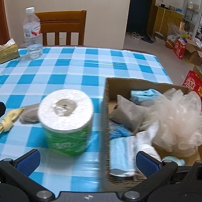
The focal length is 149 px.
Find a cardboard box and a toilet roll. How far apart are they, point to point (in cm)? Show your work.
Cardboard box: at (107, 132), depth ≈ 25.6 cm
Toilet roll: at (66, 119), depth ≈ 23.9 cm
Offset across the image ≈ 7.2 cm
Depth offset = 25.6 - 23.9 = 1.7 cm
Total distance = √(offset across the image² + depth offset²) = √(7.2² + 1.7²) = 7.4 cm
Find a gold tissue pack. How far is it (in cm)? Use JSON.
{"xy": [3, 53], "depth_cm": 52.0}
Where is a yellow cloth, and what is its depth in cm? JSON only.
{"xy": [7, 121], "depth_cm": 32.7}
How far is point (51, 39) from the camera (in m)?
1.918
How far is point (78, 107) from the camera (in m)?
0.257
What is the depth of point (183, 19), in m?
2.668
